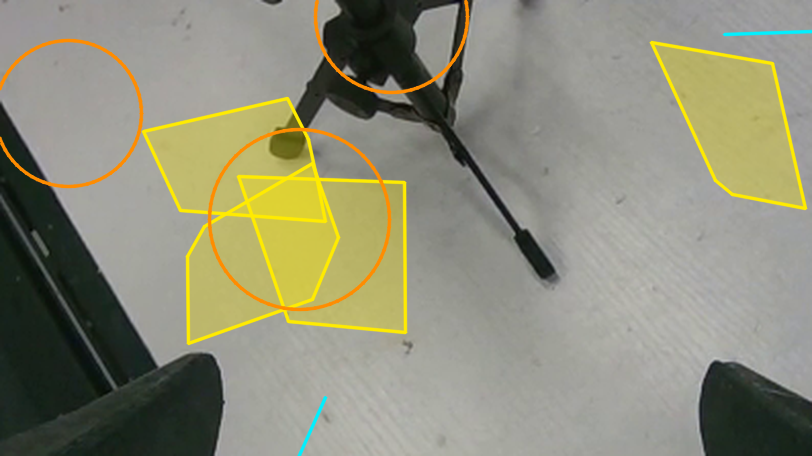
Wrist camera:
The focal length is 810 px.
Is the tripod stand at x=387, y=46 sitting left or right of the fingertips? It's left for the tripod stand at x=387, y=46.
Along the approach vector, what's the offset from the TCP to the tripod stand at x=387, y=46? The tripod stand at x=387, y=46 is 0.182 m ahead.
